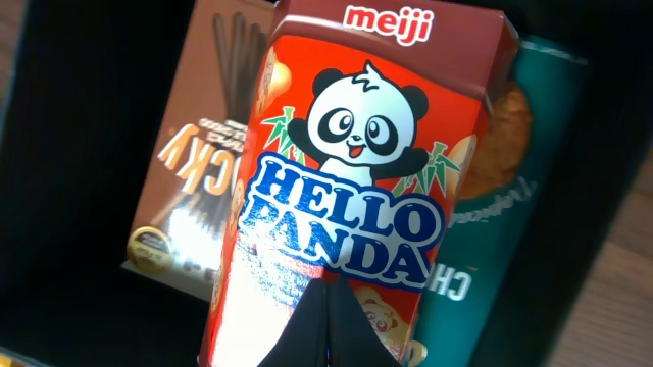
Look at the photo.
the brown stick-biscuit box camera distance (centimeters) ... 15.7
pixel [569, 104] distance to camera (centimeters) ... 12.5
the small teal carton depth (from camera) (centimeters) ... 13.3
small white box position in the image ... no small white box in view
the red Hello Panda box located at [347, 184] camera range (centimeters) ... 10.2
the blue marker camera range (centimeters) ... no blue marker in this image
